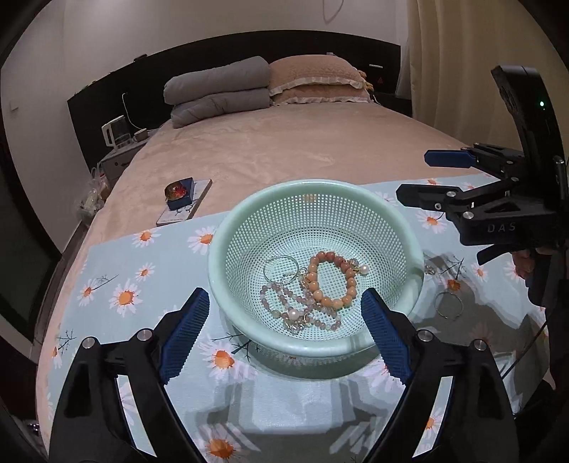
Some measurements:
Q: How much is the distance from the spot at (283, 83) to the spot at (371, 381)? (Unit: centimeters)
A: About 144.4 centimeters.
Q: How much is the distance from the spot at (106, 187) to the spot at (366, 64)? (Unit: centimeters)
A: About 240.9 centimeters.
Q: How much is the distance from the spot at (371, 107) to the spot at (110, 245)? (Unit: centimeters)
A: About 140.7 centimeters.
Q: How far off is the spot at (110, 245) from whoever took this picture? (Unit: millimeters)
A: The camera is 334 millimeters from the spot at (110, 245).
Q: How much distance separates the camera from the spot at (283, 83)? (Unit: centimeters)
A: Somewhere near 113.5 centimeters.
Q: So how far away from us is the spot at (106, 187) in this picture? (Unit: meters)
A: Its depth is about 1.284 meters.
